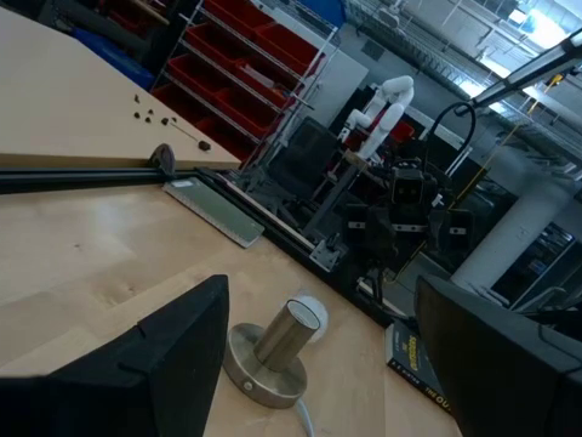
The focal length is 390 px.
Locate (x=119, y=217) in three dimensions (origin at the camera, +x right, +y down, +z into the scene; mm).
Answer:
(-208, -1, 472)

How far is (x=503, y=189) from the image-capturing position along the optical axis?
467.5 centimetres

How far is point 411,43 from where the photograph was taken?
14.789ft

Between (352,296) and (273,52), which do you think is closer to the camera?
(352,296)

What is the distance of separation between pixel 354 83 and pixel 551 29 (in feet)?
6.514

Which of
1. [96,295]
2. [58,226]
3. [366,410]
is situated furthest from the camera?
[366,410]

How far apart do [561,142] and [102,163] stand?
4.803 meters

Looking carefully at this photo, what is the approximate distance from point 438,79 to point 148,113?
4.558m

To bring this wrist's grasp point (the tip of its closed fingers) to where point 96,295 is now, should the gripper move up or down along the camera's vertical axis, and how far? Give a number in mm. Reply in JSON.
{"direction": "down", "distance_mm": 47}

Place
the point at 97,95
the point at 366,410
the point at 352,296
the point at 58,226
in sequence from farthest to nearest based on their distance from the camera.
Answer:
the point at 97,95 → the point at 352,296 → the point at 366,410 → the point at 58,226

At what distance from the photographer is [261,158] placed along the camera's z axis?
12.217ft

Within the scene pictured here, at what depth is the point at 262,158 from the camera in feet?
12.272

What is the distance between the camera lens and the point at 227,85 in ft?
11.645

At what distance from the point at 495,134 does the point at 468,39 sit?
4.376ft

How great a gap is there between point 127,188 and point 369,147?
229.2 cm

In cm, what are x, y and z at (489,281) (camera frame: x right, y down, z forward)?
(235.3, 74.2, 466.7)

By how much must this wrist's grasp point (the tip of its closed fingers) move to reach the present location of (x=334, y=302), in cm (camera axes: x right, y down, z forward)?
(6.6, 12.7, 57.8)

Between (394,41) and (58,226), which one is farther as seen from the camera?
(394,41)

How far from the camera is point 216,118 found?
357.0 centimetres

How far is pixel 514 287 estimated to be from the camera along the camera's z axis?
15.159 feet

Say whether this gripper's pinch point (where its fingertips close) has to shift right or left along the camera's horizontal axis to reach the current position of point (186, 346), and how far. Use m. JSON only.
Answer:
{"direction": "left", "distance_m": 0.028}

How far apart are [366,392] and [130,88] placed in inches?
39.81

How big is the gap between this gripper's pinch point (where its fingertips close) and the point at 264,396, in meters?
0.285

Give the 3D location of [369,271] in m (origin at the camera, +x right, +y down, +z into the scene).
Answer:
(0.148, 0.100, 0.746)

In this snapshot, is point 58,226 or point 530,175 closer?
point 58,226

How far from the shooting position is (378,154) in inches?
112.13

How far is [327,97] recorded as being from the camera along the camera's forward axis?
4.578 m
